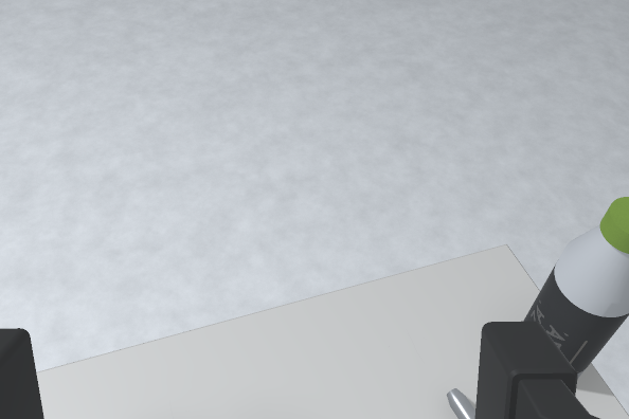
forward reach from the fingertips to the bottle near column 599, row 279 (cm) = 21
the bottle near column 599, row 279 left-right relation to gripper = right
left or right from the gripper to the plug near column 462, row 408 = right
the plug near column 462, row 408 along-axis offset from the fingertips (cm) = 23
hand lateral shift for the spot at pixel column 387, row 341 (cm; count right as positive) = +6
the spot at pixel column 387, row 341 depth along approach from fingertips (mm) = 281
